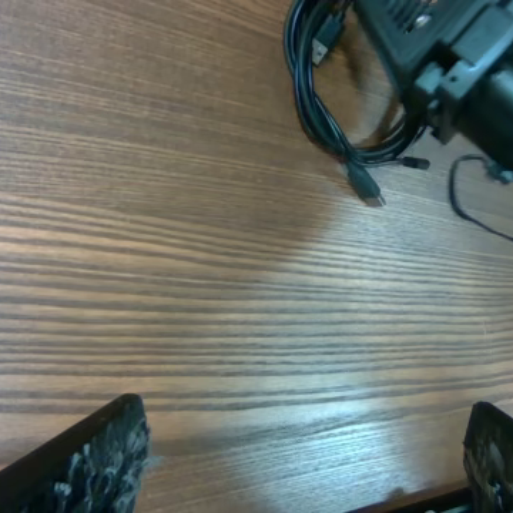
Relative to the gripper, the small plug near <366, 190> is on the right.
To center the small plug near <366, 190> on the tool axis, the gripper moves 3.8 centimetres to the right and 3.1 centimetres down.
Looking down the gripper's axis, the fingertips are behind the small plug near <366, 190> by 24.8 centimetres.
